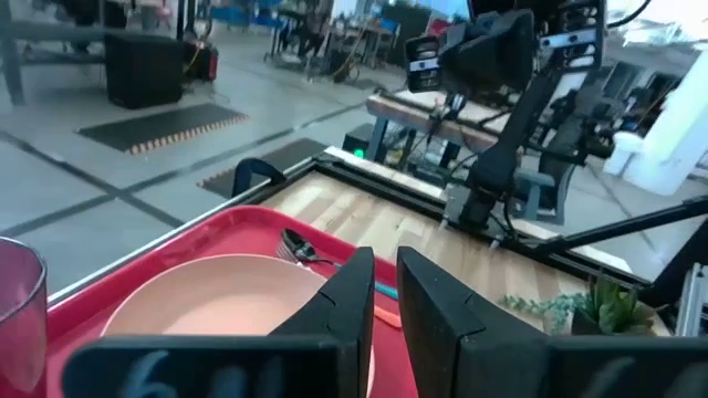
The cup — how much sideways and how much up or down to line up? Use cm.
21.5 left, 5.8 down
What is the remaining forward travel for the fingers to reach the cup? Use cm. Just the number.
9.3
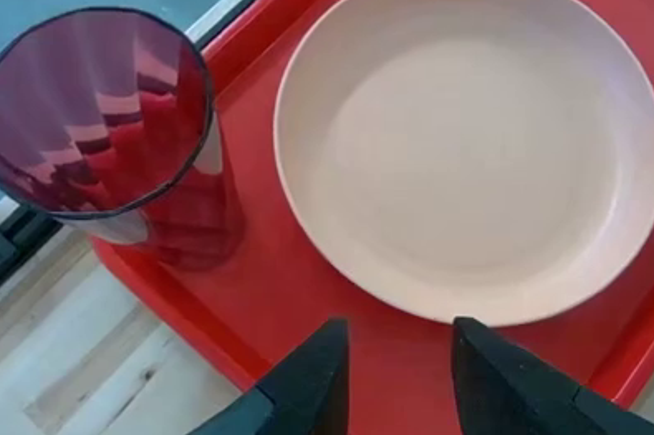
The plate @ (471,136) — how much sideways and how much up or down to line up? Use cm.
6.7 right, 0.3 up
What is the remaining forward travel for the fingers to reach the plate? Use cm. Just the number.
28.1
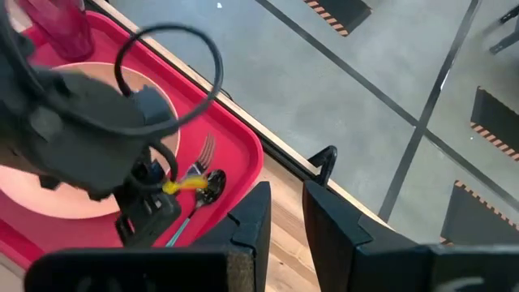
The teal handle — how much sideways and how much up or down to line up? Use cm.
14.4 left, 21.4 down
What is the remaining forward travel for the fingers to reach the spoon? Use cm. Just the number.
28.0
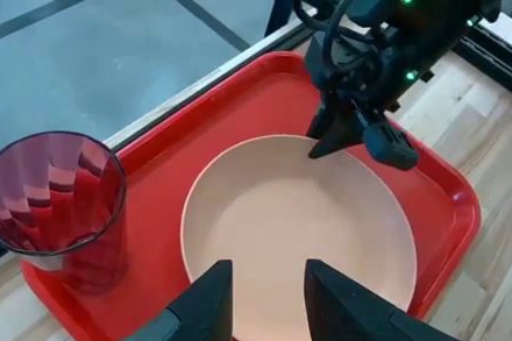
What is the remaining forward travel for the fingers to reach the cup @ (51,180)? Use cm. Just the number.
17.7
